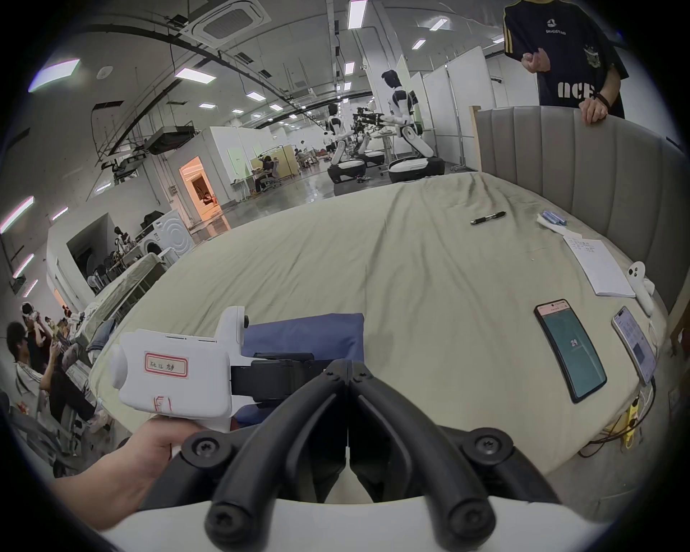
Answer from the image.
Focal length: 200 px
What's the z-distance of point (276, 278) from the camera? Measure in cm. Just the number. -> 49.1
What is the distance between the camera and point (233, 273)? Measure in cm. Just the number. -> 59.1
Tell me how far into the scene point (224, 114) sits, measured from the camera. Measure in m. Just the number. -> 5.438
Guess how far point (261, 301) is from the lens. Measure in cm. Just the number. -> 42.8
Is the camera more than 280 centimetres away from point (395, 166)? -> Nope
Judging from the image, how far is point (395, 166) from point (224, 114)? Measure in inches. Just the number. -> 316.5
